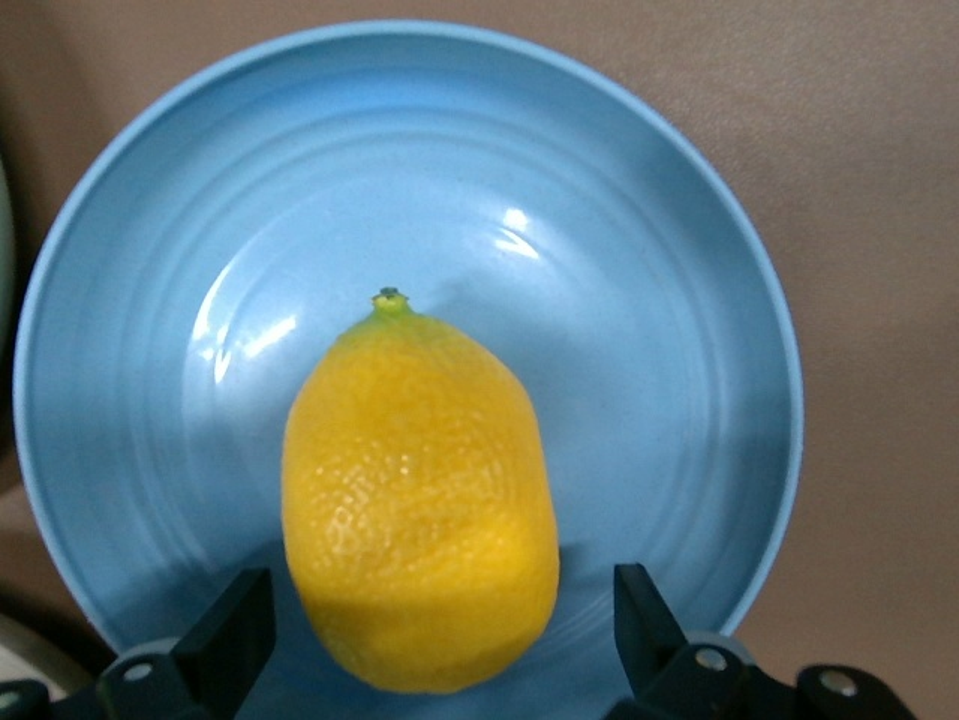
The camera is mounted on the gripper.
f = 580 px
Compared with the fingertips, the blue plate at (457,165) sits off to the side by 0.4 centimetres right.
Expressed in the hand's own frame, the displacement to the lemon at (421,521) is 0.1 centimetres left, 3.7 centimetres up and 5.4 centimetres back.
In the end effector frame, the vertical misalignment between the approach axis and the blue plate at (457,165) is 11.0 centimetres up.
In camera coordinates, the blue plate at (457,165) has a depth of 14.5 centimetres.
